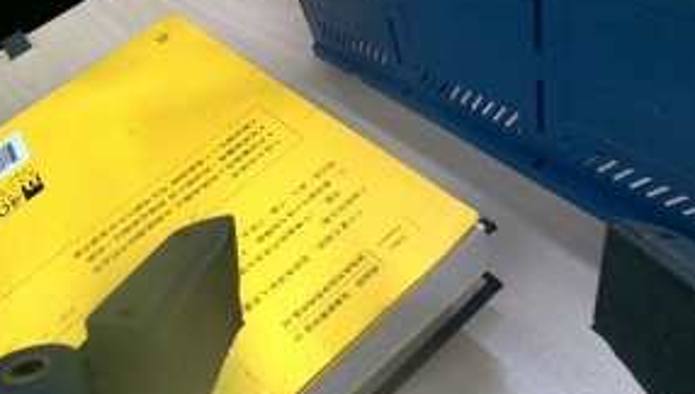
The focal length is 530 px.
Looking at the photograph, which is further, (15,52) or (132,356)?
(15,52)

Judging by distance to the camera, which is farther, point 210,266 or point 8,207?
point 8,207

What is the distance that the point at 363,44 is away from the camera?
0.27 m

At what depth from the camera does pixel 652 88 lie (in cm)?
14.7

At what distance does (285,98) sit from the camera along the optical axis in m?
0.20

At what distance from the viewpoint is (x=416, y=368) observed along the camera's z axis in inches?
6.97

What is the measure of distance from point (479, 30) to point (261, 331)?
13.0 cm

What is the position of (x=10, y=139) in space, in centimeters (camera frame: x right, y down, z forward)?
(-15.5, -2.6, 25.1)

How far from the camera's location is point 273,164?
182 mm

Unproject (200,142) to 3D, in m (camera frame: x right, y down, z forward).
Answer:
(-0.055, -0.021, 0.204)

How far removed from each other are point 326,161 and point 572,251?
3.74 inches

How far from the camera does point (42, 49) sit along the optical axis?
1.481 feet

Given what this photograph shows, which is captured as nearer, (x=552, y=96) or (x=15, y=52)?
(x=552, y=96)

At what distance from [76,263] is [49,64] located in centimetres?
31.0

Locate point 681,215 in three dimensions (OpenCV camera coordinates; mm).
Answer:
(110, 6, 168)

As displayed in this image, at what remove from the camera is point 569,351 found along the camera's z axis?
165 millimetres

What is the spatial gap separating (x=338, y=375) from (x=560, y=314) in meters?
0.09

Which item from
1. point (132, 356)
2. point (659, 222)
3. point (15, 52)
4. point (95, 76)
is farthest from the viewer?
point (15, 52)

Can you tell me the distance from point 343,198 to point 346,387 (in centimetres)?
5.5

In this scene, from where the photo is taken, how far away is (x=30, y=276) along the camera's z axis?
188 millimetres

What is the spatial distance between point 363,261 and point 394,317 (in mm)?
18

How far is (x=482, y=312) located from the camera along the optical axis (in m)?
0.18

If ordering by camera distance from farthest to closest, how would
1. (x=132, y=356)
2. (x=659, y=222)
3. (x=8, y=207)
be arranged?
(x=8, y=207)
(x=659, y=222)
(x=132, y=356)
